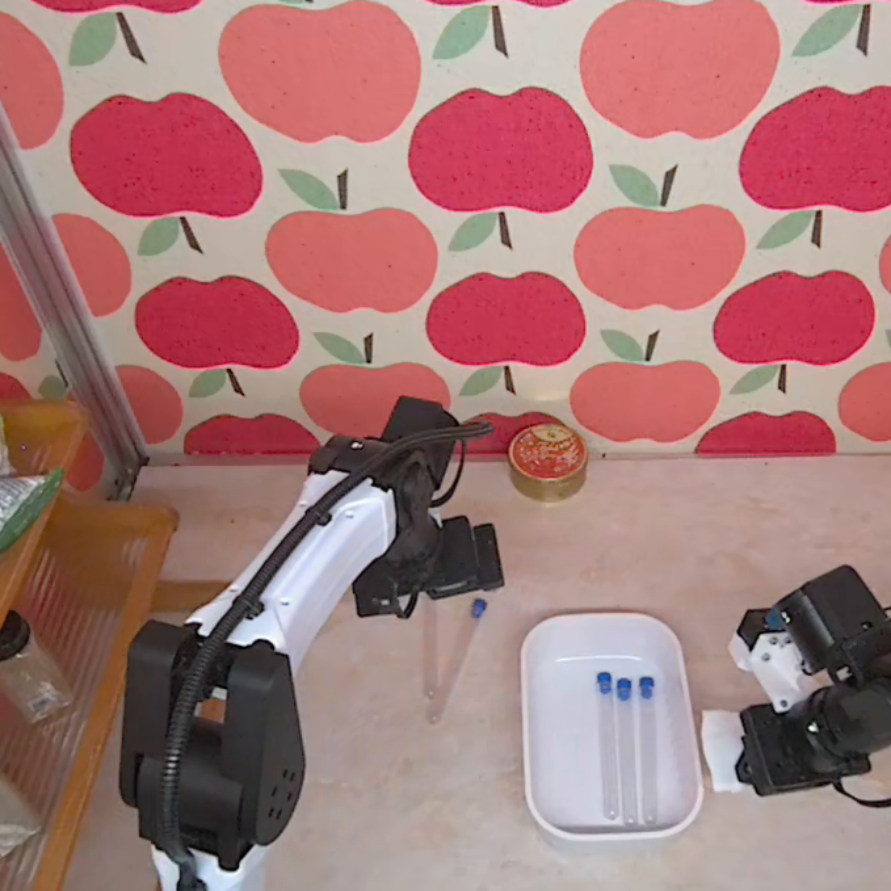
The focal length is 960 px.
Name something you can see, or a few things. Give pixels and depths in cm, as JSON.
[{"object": "test tube", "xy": [641, 710], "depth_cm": 99.5}]
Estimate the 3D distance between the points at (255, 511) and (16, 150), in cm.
44.9
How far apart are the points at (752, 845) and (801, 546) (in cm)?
38.1
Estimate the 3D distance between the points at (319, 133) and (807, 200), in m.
0.505
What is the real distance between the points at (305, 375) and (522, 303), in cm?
28.5
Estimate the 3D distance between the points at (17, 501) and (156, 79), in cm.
43.7
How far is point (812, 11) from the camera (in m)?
0.874
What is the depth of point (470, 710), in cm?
100.1
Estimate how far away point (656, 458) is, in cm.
124.2
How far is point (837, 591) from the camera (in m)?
0.672
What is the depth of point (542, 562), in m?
1.133
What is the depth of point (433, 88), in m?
0.921
